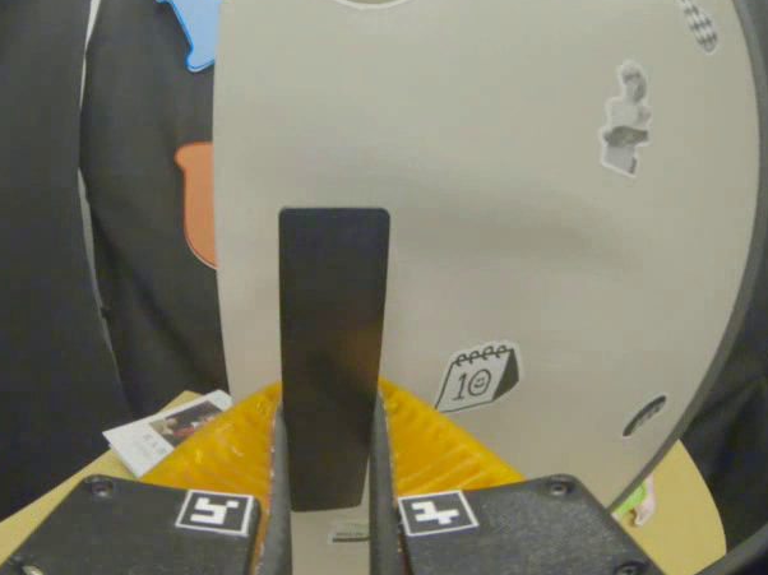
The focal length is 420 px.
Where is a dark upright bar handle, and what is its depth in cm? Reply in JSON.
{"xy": [333, 320], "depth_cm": 12.5}
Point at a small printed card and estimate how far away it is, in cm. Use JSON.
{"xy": [166, 429], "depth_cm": 58.1}
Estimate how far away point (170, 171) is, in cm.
82.5
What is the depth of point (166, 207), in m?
0.827
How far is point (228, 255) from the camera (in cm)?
14.9
